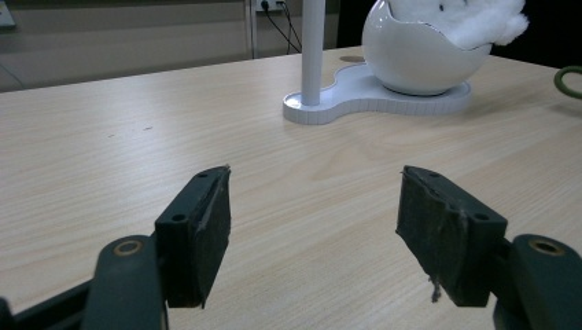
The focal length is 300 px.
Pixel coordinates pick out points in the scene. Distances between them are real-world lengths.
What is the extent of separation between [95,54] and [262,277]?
1.43 m

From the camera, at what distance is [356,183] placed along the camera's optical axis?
217 mm

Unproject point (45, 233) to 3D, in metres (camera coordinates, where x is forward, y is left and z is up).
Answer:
(0.172, 0.142, -0.039)

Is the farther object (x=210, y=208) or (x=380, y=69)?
(x=380, y=69)

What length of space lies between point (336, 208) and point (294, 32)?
1.60 m

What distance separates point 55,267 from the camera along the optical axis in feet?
0.50

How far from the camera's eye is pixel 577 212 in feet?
0.63

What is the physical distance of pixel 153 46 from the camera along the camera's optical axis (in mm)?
1315

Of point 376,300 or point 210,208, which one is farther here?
point 376,300

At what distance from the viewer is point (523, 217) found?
18.8 centimetres

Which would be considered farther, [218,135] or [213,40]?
[213,40]

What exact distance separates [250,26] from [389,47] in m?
1.35

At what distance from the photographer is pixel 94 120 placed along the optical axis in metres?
0.30

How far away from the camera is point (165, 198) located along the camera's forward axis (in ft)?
0.65

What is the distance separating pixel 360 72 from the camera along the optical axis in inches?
16.03

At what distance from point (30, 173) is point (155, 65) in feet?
4.27

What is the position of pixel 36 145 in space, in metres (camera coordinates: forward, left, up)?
(0.258, 0.222, 0.017)
